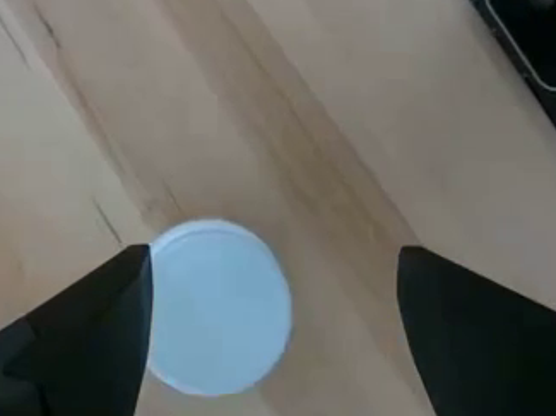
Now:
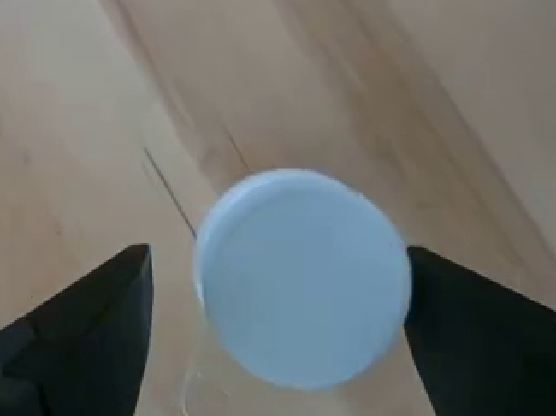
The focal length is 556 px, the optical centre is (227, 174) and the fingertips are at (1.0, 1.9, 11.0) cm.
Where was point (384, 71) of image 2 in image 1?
[298, 130]
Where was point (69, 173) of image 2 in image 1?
[29, 223]
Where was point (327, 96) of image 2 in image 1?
[250, 153]
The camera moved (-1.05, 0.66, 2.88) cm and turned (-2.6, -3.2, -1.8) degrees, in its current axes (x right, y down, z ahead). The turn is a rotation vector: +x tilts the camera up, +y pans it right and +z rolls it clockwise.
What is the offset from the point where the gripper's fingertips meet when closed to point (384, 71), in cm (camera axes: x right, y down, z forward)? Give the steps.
Same point in image 1: (298, 130)
Lens distortion: small
Without the rotation = (298, 130) rotated by (2.6, 3.2, 1.8) degrees = (332, 107)
Shift in x = 332 - 384 = -52 px
Pixels from centre = 332 - 227 = 105 px
Depth = (focal length * move right - pixels from centre * move ahead) / shift = (556 * (-1.05) - 105 * 2.88) / (-52) = (-583.8 - 302.4) / (-52) = -886.2 / (-52) = 17.0 cm
Right of the camera = (x - centre x) * depth / focal length = (384 - 227) * 17.0 / 556 = 4.8 cm
Down from the camera = (y - centre y) * depth / focal length = (71 - 174) * 17.0 / 556 = -3.1 cm
From the fingertips = (right, down, depth) - fingertips = (4.8, -3.1, 17.0) - (1.0, 1.9, 11.0) = (3.8, -5.0, 6.0) cm
Between the fingers? no
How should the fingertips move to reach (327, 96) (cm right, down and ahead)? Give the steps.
Same point in image 1: (250, 153)
Lens distortion: small
Without the rotation = (250, 153) rotated by (2.6, 3.2, 1.8) degrees = (282, 129)
Shift in x = 282 - 327 = -45 px
Pixels from centre = 282 - 227 = 55 px
Depth = (focal length * move right - pixels from centre * move ahead) / shift = (556 * (-1.05) - 55 * 2.88) / (-45) = (-583.8 - 158.4) / (-45) = -742.2 / (-45) = 16.5 cm
Right of the camera = (x - centre x) * depth / focal length = (327 - 227) * 16.5 / 556 = 3.0 cm
Down from the camera = (y - centre y) * depth / focal length = (96 - 174) * 16.5 / 556 = -2.3 cm
From the fingertips = (right, down, depth) - fingertips = (3.0, -2.3, 16.5) - (1.0, 1.9, 11.0) = (2.0, -4.2, 5.5) cm
Between the fingers? no
